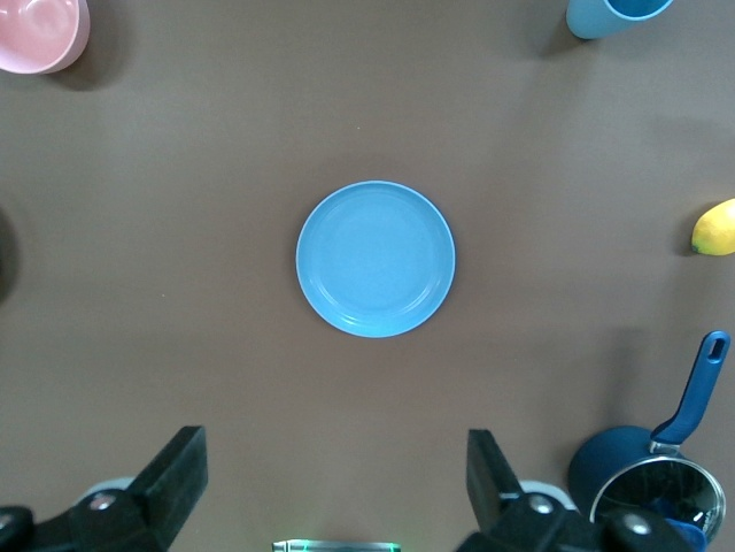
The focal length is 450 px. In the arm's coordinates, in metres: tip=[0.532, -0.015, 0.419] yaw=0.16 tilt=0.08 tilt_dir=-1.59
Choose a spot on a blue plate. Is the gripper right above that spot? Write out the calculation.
Blue plate: at (376, 246)
Where the gripper would land: (363, 260)
Offset right in the picture ~ 0.016 m
Offset up in the picture ~ 0.018 m
Picture right, in the arm's axes = (cos(yaw), sin(yaw)) = (cos(0.16), sin(0.16)) = (0.987, 0.159)
Picture up, in the arm's axes = (-sin(yaw), cos(yaw)) = (-0.159, 0.987)
Move = offset right * picture right + offset up * picture up = 0.016 * (0.987, 0.159) + 0.018 * (-0.159, 0.987) = (0.013, 0.020) m
Target = tip + move = (0.532, -0.015) + (0.013, 0.020) = (0.545, 0.005) m
Distance to move = sqrt(0.013**2 + 0.020**2) = 0.024 m
Lined up (within 0.02 m)? 0.024 >= 0.02, so no
